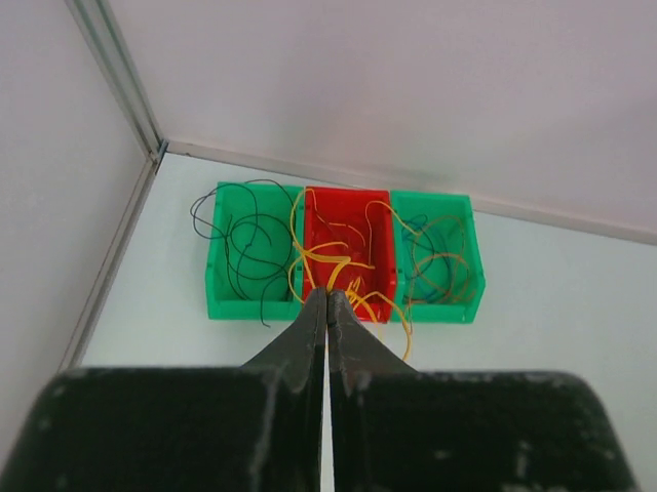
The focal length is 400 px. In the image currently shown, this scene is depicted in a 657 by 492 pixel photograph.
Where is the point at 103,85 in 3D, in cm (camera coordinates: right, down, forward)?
(-29.8, -21.4, 51.8)

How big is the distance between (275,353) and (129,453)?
57 millimetres

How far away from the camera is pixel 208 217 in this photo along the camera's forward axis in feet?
2.010

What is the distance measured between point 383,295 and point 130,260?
1.185 ft

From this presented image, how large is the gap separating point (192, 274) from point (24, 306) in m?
0.196

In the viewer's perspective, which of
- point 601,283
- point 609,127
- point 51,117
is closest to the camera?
point 51,117

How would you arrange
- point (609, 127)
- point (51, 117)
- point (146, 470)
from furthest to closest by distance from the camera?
point (609, 127), point (51, 117), point (146, 470)

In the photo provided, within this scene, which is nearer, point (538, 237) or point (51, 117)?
point (51, 117)

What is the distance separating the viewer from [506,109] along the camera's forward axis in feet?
1.666

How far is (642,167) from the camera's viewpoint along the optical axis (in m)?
0.565

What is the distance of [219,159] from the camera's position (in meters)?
0.670

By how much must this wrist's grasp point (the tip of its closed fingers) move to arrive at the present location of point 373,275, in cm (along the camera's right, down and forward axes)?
(6.1, 2.0, 43.3)

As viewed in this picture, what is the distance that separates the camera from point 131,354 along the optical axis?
52.0 cm

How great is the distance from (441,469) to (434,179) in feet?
2.195

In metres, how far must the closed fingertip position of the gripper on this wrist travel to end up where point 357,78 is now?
0.423

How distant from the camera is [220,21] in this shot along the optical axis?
1.495 feet

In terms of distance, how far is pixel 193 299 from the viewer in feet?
1.832

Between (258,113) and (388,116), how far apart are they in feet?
0.621

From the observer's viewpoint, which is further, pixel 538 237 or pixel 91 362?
pixel 538 237

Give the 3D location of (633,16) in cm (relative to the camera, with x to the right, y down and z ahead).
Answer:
(29.2, -22.5, 38.5)

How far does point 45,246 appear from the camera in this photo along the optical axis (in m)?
0.469

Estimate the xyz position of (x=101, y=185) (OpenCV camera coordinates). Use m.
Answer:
(-0.325, -0.090, 0.560)

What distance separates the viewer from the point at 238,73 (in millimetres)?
521

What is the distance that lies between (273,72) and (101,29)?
0.204m

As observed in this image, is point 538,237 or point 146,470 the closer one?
point 146,470

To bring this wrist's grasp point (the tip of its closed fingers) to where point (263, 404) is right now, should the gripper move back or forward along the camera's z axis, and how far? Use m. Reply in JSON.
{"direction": "back", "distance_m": 0.115}

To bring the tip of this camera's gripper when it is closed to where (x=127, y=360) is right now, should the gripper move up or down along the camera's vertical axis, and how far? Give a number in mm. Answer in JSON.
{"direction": "down", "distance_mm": 127}
